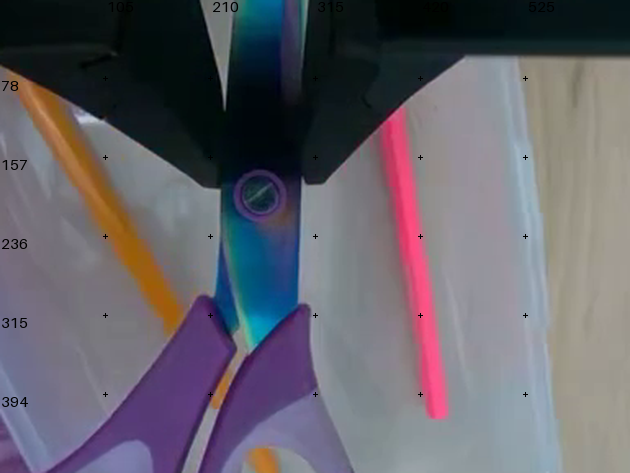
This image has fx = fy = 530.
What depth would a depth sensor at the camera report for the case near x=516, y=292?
17.2 centimeters

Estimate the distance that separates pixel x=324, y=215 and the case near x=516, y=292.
7.0 centimeters

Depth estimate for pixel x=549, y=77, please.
15.5 centimeters

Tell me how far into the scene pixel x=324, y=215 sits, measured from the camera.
15.2 centimeters

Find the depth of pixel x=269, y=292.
9.7 centimeters

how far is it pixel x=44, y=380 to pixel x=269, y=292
9.5 centimeters

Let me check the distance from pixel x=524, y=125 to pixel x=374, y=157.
4.7 centimeters

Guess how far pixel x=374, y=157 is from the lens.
15.0 centimeters

